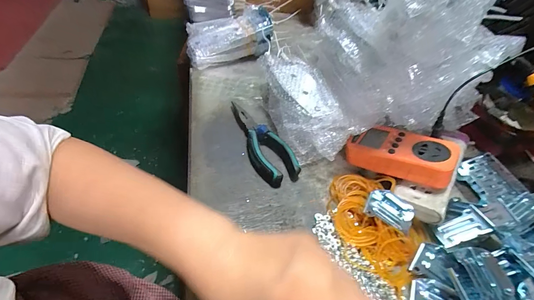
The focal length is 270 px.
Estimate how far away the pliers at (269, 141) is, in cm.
39.0
